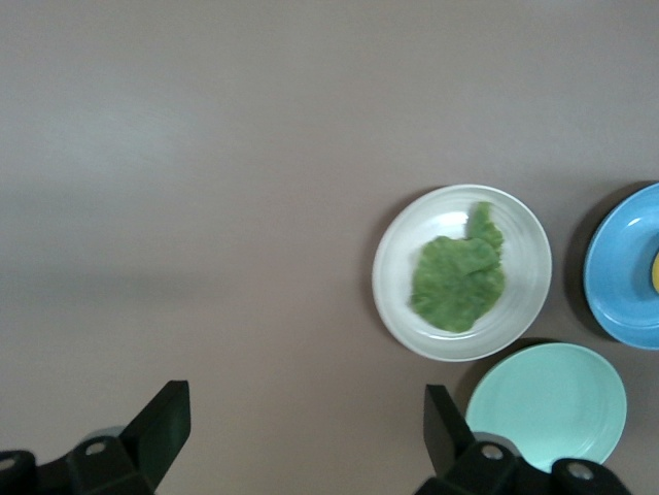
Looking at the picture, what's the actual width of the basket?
Not found

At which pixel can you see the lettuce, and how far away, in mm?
[458, 276], 435 mm

